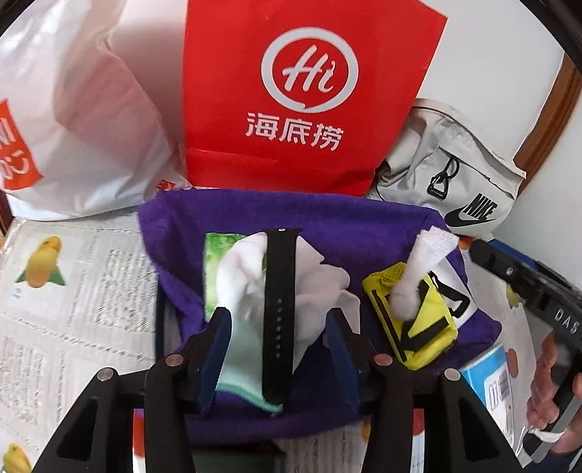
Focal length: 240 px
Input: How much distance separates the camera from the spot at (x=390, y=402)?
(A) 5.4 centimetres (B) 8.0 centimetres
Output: (A) 5.4 centimetres
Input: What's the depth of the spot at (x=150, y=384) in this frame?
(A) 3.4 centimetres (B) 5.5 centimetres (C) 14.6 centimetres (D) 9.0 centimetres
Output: (B) 5.5 centimetres
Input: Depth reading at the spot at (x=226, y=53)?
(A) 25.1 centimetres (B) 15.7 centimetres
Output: (B) 15.7 centimetres
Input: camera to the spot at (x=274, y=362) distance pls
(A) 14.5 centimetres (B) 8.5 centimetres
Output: (A) 14.5 centimetres
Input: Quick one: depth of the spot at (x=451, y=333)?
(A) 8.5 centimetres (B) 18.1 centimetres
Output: (B) 18.1 centimetres
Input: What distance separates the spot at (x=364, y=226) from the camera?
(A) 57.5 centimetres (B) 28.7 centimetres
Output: (B) 28.7 centimetres
